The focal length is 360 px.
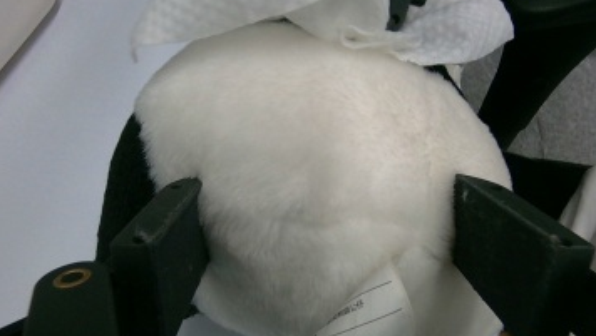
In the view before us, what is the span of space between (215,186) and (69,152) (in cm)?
19.0

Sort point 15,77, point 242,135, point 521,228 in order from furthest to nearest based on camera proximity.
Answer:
point 15,77 > point 242,135 > point 521,228

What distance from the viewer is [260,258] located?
8.8cm

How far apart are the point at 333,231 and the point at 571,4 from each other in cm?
27.4

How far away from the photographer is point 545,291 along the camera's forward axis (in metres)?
0.063

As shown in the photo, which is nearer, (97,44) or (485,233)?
(485,233)

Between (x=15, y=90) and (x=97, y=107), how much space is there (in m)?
0.061

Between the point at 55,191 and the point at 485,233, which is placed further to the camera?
the point at 55,191

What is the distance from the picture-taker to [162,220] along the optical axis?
0.236 ft

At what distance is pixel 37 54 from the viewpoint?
0.262 meters

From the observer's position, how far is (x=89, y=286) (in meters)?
0.061

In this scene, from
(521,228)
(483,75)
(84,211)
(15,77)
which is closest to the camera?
(521,228)

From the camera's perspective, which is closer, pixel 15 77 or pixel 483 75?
pixel 15 77

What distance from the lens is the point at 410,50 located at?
0.103 m

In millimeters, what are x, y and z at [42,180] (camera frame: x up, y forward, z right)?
(-7, 225, -159)

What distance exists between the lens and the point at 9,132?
0.779ft

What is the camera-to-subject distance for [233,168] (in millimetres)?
90

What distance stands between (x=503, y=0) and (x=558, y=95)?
3.404 ft

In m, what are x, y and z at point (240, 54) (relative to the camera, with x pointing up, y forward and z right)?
(0.036, 0.114, -0.018)

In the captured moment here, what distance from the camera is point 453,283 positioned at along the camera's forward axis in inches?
3.66

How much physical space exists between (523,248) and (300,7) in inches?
3.46

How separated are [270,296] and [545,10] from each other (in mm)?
275

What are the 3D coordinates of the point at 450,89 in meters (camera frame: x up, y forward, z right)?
(0.024, 0.109, 0.046)
